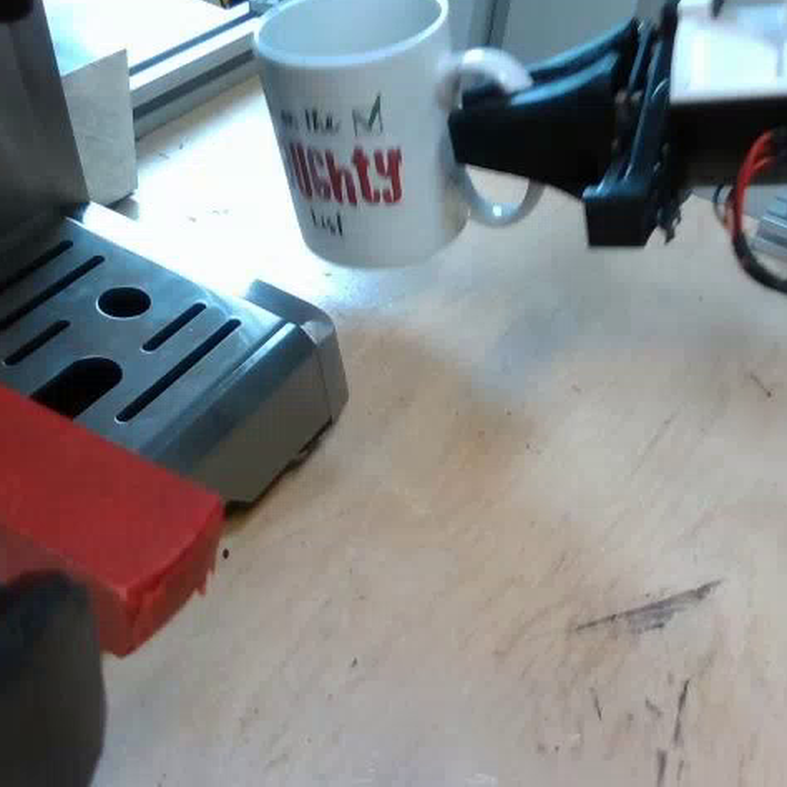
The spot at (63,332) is 0.057 meters above the table.
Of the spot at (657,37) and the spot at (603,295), the spot at (603,295) is lower.
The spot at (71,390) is 0.051 meters above the table.
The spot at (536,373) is 0.000 meters above the table.
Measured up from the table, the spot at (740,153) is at 0.139 meters.
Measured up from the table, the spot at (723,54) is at 0.166 meters.
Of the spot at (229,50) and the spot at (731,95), the spot at (731,95) is higher.
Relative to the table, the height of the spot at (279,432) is 0.031 meters.
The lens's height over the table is 0.301 meters.
